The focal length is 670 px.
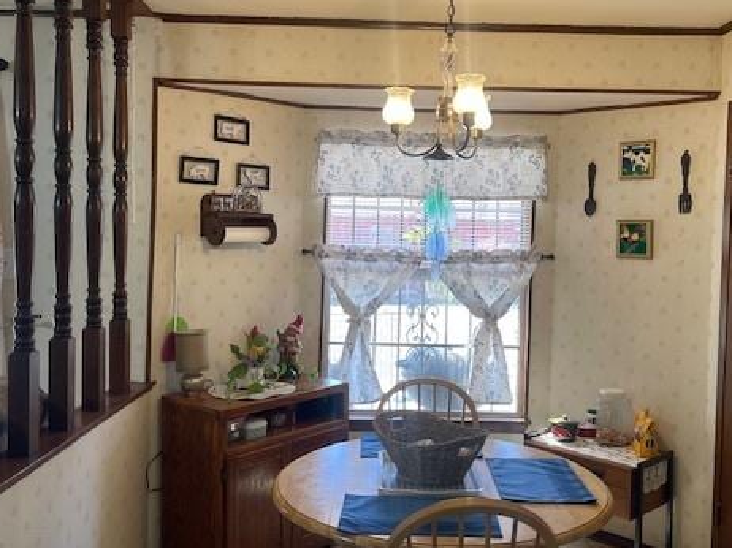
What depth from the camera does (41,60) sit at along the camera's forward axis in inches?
123

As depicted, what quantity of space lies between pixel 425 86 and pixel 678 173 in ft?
4.47

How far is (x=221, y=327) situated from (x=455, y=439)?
5.50ft

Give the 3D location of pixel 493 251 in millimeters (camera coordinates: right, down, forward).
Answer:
(745, -134, 3839)

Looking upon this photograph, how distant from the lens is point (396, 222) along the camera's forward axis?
3.90 m

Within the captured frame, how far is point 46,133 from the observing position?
3184 millimetres

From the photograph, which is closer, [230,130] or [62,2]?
[62,2]

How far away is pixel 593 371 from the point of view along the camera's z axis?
3.66 meters

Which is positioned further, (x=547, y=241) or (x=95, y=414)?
(x=547, y=241)

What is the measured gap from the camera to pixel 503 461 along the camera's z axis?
2.57 metres

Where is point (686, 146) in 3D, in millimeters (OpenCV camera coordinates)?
(1610, -639, 3229)

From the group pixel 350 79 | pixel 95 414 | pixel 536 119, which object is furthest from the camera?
pixel 536 119

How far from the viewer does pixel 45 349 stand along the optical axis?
329cm

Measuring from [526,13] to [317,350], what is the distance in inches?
85.9

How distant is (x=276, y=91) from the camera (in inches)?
134

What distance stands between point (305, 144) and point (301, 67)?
0.75 m

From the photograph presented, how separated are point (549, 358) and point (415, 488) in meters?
1.90

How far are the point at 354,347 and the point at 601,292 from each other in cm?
144

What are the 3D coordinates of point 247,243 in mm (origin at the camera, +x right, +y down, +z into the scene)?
(-617, -165, 3544)

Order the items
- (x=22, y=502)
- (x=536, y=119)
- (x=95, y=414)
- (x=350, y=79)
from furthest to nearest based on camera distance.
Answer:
(x=536, y=119) > (x=350, y=79) > (x=95, y=414) > (x=22, y=502)

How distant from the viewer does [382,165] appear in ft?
12.6

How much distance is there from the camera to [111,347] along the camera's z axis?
9.89ft

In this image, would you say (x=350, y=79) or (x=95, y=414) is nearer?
(x=95, y=414)
